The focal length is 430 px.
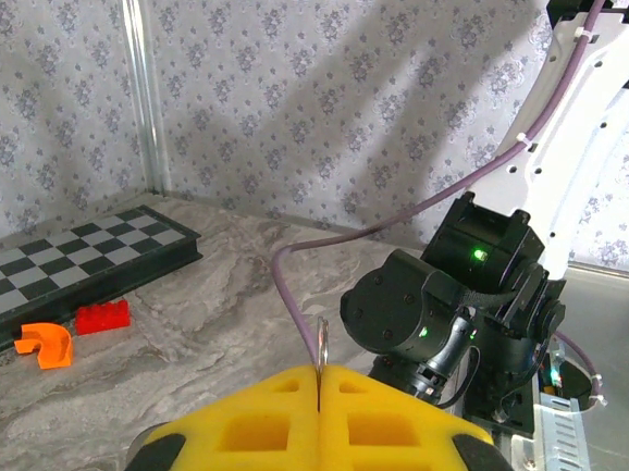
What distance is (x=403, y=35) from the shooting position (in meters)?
0.703

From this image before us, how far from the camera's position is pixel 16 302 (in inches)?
21.05

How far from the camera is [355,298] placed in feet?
0.995

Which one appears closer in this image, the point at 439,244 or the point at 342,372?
the point at 342,372

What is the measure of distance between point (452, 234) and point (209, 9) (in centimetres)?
70.2

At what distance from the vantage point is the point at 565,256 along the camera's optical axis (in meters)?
0.423

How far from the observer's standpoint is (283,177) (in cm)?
90.6

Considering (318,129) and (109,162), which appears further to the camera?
(109,162)

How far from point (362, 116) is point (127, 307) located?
51.2 cm

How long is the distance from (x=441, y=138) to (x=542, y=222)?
1.415 feet

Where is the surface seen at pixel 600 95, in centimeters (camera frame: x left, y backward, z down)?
(-22.8, -33.8, -11.2)

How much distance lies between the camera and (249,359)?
0.519 meters

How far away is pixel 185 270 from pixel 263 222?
211mm

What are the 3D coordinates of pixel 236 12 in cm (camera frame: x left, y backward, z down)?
(14.6, -79.1, -41.9)

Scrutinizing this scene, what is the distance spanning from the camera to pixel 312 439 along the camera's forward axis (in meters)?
0.063

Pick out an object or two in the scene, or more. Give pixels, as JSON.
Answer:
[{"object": "thin metal keyring", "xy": [322, 345]}]

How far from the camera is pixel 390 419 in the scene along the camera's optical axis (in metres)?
0.071
